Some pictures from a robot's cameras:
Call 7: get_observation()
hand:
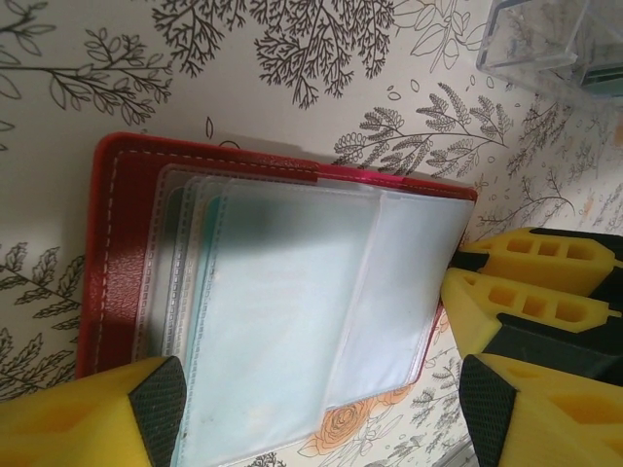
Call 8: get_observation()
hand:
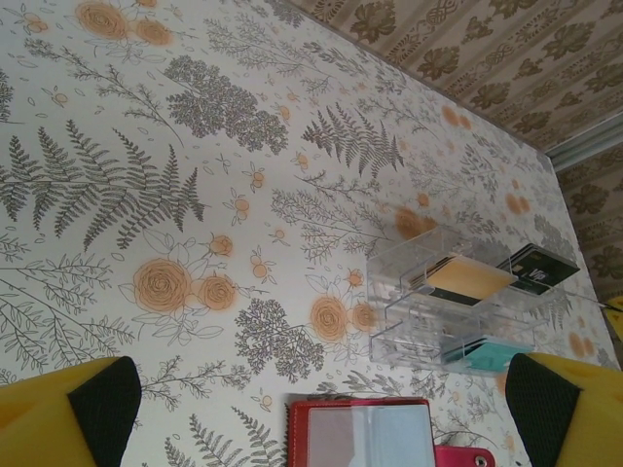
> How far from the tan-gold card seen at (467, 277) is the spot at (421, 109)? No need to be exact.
0.33 metres.
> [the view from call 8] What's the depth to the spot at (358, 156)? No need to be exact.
0.45 metres.
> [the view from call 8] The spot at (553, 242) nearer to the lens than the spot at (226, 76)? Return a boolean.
False
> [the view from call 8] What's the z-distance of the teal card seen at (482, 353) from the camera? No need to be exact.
0.39 metres.
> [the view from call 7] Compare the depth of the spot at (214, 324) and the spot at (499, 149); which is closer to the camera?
The spot at (214, 324).
